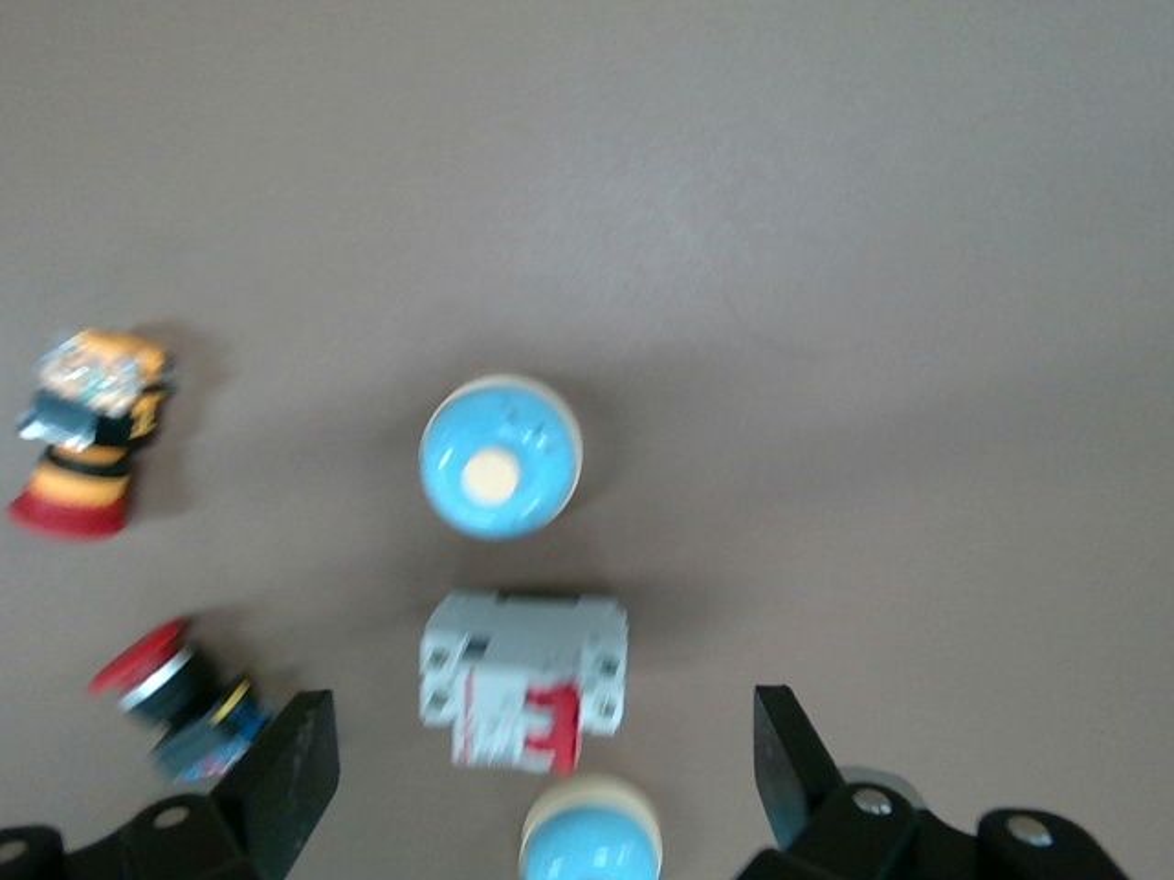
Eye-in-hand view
Q1. If the red-capped button at [132, 668] and the white breaker traded places, would the white breaker then be on the right or left of the red-capped button at [132, 668] in the photo?
A1. Left

Q2. Camera's view: is leftward or rightward the way to push the red-capped button at [132, 668] so it ends up touching the white breaker?
A2. Rightward

